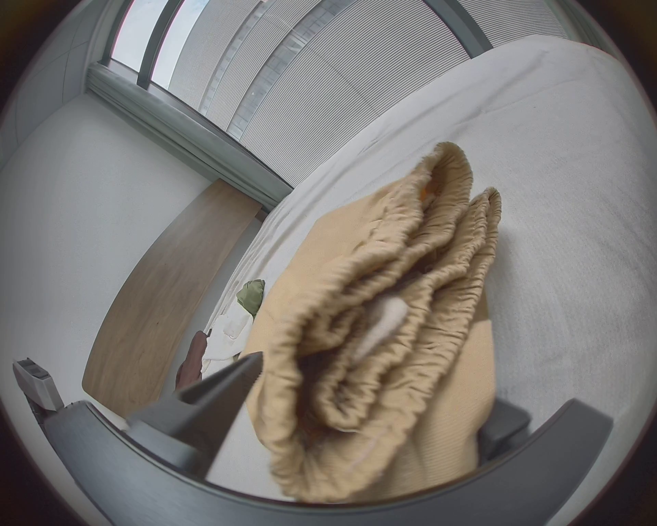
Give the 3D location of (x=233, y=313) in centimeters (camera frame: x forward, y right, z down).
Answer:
(32.3, -18.7, 9.8)

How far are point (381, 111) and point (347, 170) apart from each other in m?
0.645

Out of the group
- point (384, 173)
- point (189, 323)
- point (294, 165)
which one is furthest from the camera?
point (294, 165)

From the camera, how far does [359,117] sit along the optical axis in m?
0.745

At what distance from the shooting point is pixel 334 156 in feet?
2.528

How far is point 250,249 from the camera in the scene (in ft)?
3.031

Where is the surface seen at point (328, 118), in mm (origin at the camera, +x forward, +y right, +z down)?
(781, 4, -771)

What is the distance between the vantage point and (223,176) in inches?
40.37

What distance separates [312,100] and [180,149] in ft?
3.115

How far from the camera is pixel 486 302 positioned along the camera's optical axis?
7.5 cm

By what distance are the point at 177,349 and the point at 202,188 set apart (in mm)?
1038

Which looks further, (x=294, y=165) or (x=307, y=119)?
(x=294, y=165)

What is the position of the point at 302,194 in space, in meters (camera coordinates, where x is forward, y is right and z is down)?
(0.696, -0.105, -0.284)

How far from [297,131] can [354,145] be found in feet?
1.691

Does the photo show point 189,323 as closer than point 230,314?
No

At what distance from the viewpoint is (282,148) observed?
38.03 inches

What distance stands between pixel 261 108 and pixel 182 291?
3.585 ft

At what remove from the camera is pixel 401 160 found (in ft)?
0.760

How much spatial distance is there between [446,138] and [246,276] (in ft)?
2.135

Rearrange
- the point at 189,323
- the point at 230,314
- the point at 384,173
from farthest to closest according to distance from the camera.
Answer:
the point at 189,323
the point at 230,314
the point at 384,173

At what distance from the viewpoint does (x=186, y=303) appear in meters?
0.735

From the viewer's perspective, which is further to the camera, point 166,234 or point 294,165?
point 294,165

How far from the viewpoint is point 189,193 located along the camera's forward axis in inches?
37.93
